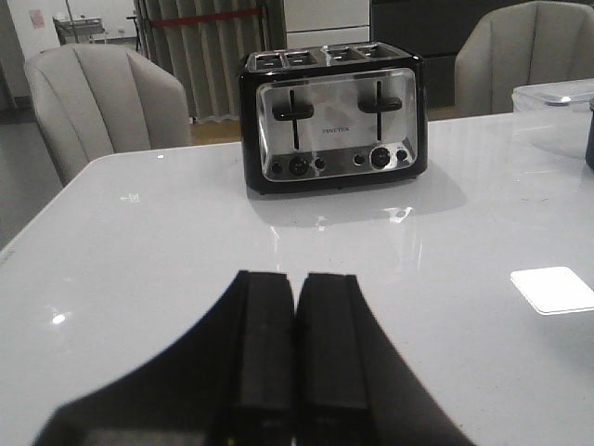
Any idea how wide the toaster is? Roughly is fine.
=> about 25 cm
